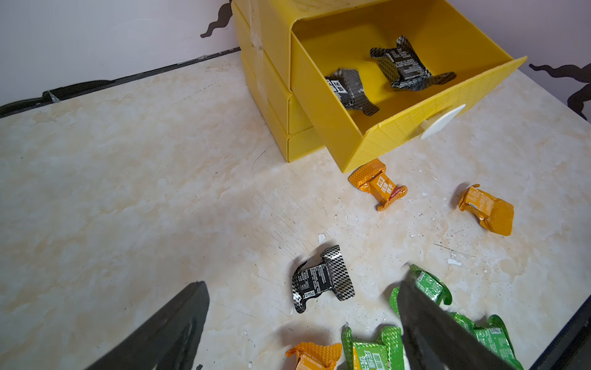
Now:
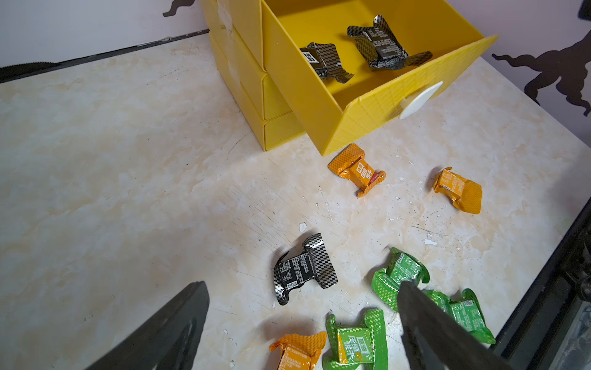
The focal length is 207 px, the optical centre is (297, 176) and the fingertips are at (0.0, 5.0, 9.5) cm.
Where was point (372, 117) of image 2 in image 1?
[392, 138]
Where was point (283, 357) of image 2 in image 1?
[298, 364]
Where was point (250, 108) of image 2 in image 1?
[275, 122]
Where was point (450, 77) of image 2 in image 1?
[474, 98]
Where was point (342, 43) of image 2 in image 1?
[364, 64]
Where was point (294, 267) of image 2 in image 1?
[311, 276]
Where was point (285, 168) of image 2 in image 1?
[306, 179]
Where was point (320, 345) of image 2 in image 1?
[335, 357]
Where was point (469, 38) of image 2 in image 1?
[496, 60]
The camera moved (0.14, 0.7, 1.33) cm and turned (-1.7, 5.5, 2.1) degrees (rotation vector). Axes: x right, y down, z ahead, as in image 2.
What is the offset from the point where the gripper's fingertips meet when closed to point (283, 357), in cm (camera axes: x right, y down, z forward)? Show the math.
Match in image 1: (298, 364)
Lens distortion: small
Corrected for the turn = (298, 364) rotated by (1.7, -5.5, -2.1) degrees = (285, 354)
Shift in y = 354 - 357 = -3 px, too small to triangulate
Depth ≈ 23.0 cm
Right of the camera ≈ -1.6 cm
Down from the camera ≈ 18.8 cm
From the fingertips = (right, down, depth) - fingertips = (-1.6, 18.8, 23.0) - (0.0, 5.0, 9.5) = (-1.6, 13.8, 13.5) cm
Between the fingers? no
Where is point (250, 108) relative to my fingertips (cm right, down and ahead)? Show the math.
Match in image 1: (275, 122)
Lens distortion: small
Corrected for the turn = (275, 122) rotated by (1.7, -5.5, -2.1) degrees = (252, 116)
Shift in y = 116 - 108 = 8 px, too small to triangulate
Depth ≈ 30.4 cm
Right of the camera ≈ -7.0 cm
Down from the camera ≈ -9.5 cm
From the fingertips = (right, down, depth) - fingertips = (-7.0, -9.5, 30.4) - (0.0, 5.0, 9.5) = (-7.0, -14.5, 20.9) cm
Between the fingers? no
